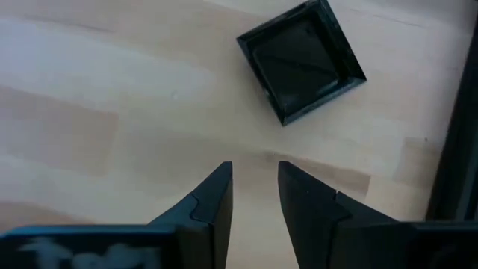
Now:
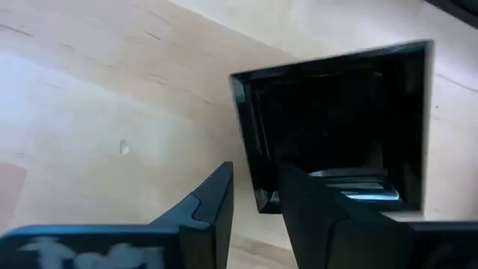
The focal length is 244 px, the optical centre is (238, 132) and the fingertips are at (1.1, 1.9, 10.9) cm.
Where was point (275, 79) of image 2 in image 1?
[262, 40]
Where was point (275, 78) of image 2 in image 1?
[261, 38]
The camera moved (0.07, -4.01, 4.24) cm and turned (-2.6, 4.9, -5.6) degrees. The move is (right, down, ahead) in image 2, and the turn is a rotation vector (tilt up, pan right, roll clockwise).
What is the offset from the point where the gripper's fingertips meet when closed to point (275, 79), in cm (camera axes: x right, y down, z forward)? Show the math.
In image 1: (262, 40)
Lens distortion: small
With the camera's turn undone = (262, 40) rotated by (2.6, -4.9, 5.6) degrees = (251, 30)
Shift in y = 30 - 79 = -49 px
Pixels from centre = 30 - 132 = -102 px
Depth = (focal length · move down - pixels from centre · move ahead) / shift = (244 · (-4.01) - (-102) · 4.24) / (-49) = (-978.44 - (-432.48)) / (-49) = -545.96 / (-49) = 11.1 cm
Right of the camera = (x - centre x) · depth / focal length = (275 - 238) · 11.1 / 244 = 1.7 cm
Down from the camera = (y - centre y) · depth / focal length = (79 - 132) · 11.1 / 244 = -2.4 cm
From the fingertips = (right, down, depth) - fingertips = (1.7, -2.4, 11.1) - (1.1, 1.9, 10.9) = (0.6, -4.3, 0.2) cm
If I closed now, would that point be between the fingertips? no
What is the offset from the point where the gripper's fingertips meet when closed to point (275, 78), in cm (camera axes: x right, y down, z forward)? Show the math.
In image 1: (261, 38)
Lens distortion: small
With the camera's turn undone = (261, 38) rotated by (2.6, -4.9, 5.6) degrees = (250, 27)
Shift in y = 27 - 78 = -51 px
Pixels from centre = 27 - 132 = -105 px
Depth = (focal length · move down - pixels from centre · move ahead) / shift = (244 · (-4.01) - (-105) · 4.24) / (-51) = (-978.44 - (-445.2)) / (-51) = -533.24 / (-51) = 10.5 cm
Right of the camera = (x - centre x) · depth / focal length = (275 - 238) · 10.5 / 244 = 1.6 cm
Down from the camera = (y - centre y) · depth / focal length = (78 - 132) · 10.5 / 244 = -2.3 cm
From the fingertips = (right, down, depth) - fingertips = (1.6, -2.3, 10.5) - (1.1, 1.9, 10.9) = (0.5, -4.2, -0.4) cm
If I closed now, would that point be between the fingertips? no
